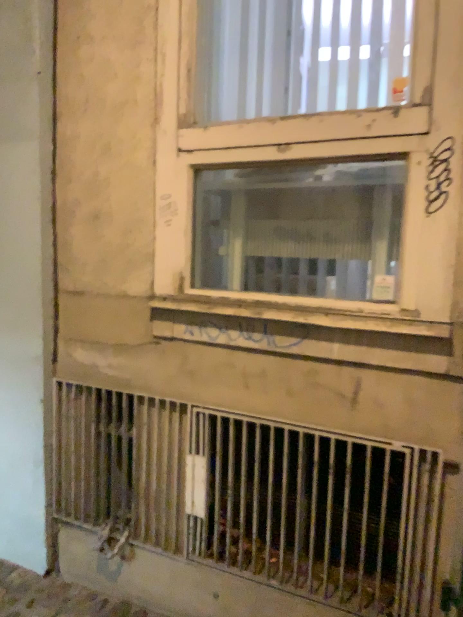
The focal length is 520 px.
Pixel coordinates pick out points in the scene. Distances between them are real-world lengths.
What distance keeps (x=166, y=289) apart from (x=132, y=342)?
0.89ft

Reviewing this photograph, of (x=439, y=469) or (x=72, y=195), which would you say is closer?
(x=439, y=469)

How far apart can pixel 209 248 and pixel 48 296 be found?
71 centimetres

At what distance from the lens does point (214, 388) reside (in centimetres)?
185

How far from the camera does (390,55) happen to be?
154cm

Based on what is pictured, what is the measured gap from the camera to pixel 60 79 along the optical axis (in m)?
2.06

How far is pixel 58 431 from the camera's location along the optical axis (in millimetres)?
2217

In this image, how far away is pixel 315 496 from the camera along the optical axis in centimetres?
193

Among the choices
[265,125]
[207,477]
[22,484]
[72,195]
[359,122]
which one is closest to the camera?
[359,122]

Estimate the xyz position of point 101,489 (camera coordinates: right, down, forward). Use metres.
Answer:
(-0.54, 0.78, 2.15)

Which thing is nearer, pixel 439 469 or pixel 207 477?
pixel 439 469

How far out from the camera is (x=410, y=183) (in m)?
1.51

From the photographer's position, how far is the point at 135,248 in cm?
196

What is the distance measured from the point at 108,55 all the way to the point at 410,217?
1276mm

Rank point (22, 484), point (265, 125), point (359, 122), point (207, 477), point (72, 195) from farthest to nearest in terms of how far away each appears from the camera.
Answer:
point (22, 484), point (72, 195), point (207, 477), point (265, 125), point (359, 122)

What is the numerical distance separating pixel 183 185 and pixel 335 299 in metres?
0.68

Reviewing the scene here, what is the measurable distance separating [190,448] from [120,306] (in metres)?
0.60

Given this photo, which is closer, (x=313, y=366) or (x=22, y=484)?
(x=313, y=366)

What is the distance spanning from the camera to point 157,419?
6.55ft

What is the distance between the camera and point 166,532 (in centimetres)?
200

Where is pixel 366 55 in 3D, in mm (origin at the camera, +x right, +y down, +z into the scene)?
(418, -758, 1594)

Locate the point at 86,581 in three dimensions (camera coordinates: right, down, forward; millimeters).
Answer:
(-614, 1193, 2213)

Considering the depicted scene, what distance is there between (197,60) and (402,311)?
1.11 m
